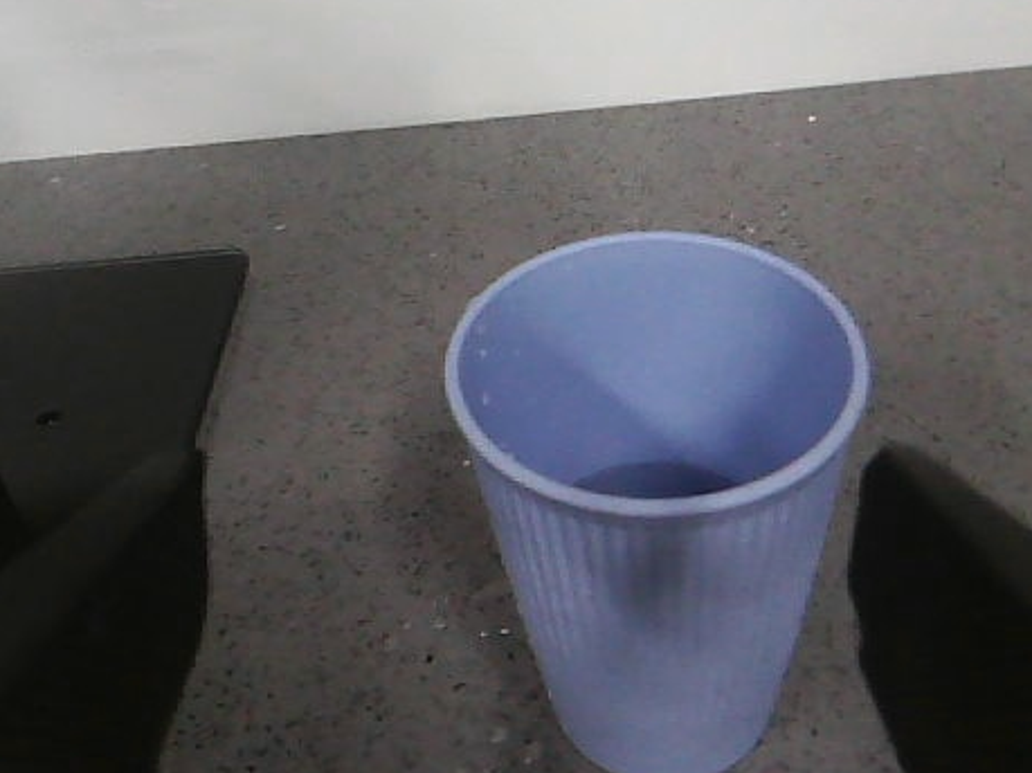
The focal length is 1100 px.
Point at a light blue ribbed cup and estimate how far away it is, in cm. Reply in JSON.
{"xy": [659, 387], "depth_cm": 26.0}
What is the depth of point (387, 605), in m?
0.30
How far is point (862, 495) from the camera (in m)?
0.11
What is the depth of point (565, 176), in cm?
47.6
